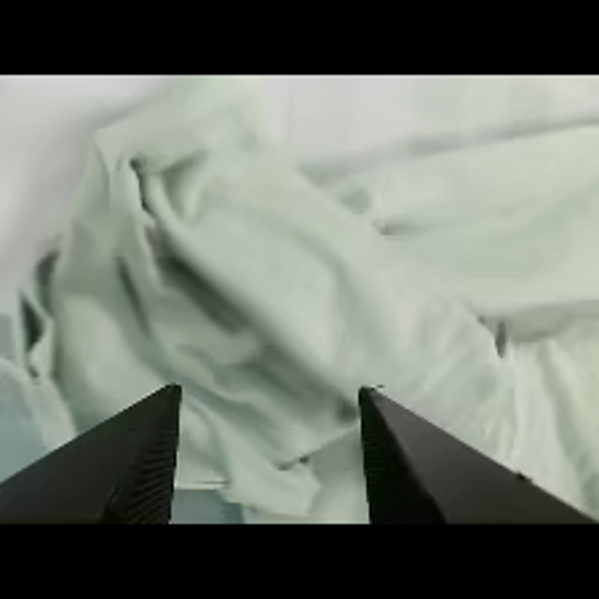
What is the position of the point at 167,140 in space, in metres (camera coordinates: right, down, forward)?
(-0.046, -0.070, 0.264)

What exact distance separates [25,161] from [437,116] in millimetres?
221

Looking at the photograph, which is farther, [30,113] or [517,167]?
[517,167]

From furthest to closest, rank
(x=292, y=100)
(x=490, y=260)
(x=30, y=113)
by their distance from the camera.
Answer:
(x=490, y=260), (x=292, y=100), (x=30, y=113)

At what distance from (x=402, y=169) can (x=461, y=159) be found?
0.05m

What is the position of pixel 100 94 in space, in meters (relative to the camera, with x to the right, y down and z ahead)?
(-0.069, -0.084, 0.249)

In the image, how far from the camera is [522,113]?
1.289ft

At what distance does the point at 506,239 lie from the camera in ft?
1.29

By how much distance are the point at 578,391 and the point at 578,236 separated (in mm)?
103

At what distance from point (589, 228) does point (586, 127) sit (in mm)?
68

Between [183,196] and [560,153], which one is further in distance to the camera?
[560,153]

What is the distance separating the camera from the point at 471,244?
1.236ft

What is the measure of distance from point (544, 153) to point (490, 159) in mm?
52

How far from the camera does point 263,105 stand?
29.1 centimetres

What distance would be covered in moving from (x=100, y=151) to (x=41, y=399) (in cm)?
9.6

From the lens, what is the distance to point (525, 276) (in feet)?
1.30

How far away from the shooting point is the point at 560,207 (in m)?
0.42

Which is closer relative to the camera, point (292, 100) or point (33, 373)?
point (33, 373)

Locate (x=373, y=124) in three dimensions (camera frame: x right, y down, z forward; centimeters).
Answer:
(4.8, -9.5, 32.8)

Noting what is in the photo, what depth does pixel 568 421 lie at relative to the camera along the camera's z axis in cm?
42.1

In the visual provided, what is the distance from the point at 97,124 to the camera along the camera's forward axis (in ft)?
0.82

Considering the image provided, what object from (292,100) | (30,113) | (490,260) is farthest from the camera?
(490,260)

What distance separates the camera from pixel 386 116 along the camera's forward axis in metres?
0.33
